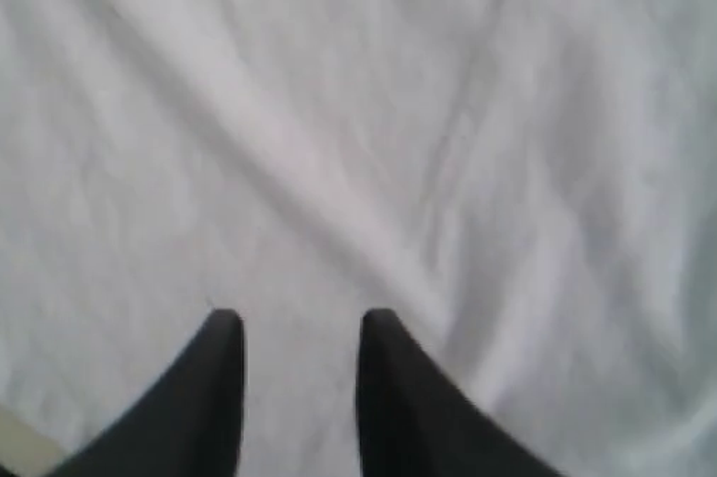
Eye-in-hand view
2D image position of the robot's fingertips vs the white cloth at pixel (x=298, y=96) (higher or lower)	lower
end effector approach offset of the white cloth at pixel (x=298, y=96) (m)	0.140
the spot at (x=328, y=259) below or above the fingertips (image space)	above
